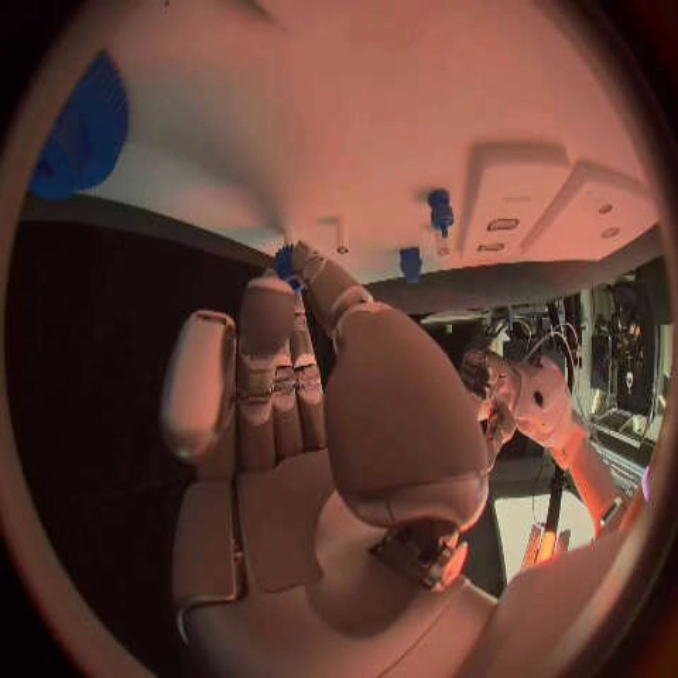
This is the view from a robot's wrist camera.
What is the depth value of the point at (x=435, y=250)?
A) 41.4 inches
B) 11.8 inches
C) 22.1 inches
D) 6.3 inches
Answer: D) 6.3 inches
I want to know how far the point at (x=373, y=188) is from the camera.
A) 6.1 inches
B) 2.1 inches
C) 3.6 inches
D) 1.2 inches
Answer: C) 3.6 inches
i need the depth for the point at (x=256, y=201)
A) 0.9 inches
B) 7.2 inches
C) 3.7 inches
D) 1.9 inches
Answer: C) 3.7 inches
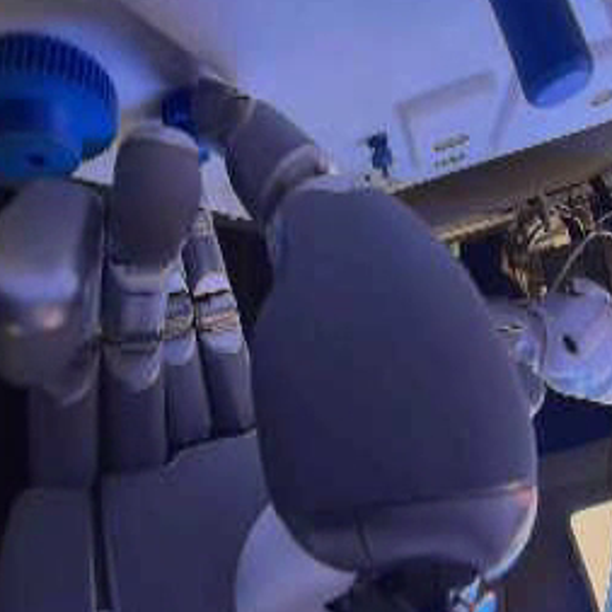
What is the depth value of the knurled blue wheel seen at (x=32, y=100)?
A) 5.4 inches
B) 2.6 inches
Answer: B) 2.6 inches
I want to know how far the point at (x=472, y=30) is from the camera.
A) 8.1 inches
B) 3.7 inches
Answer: B) 3.7 inches
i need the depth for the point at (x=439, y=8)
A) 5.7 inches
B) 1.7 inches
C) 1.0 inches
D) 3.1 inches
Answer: D) 3.1 inches
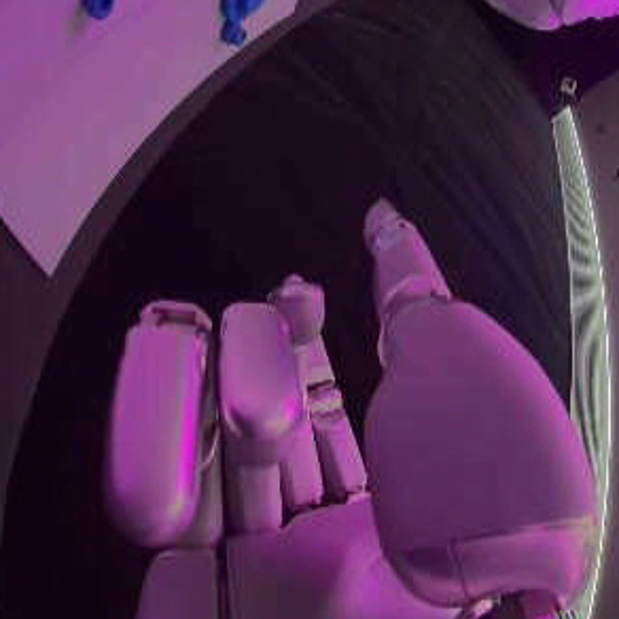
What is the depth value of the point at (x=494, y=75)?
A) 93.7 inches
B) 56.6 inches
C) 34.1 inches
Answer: B) 56.6 inches
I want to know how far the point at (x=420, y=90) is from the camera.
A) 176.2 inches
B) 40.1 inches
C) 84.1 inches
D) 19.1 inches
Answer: B) 40.1 inches
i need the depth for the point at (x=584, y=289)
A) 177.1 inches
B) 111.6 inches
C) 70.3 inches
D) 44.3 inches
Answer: D) 44.3 inches
